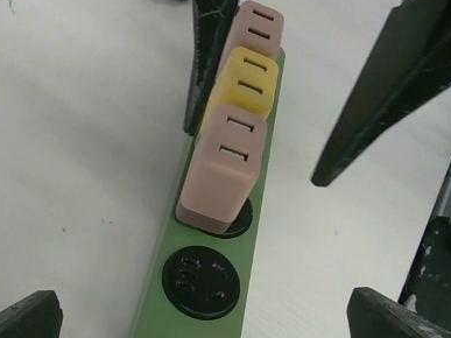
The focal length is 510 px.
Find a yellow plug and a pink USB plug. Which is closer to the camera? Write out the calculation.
Yellow plug: at (245, 86), depth: about 23.9 cm
Pink USB plug: at (225, 166), depth: about 20.5 cm
Comparison: 20.5 < 23.9
Closer to the camera: pink USB plug
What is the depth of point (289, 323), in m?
0.268
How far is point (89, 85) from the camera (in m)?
0.309
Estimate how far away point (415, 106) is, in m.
0.161
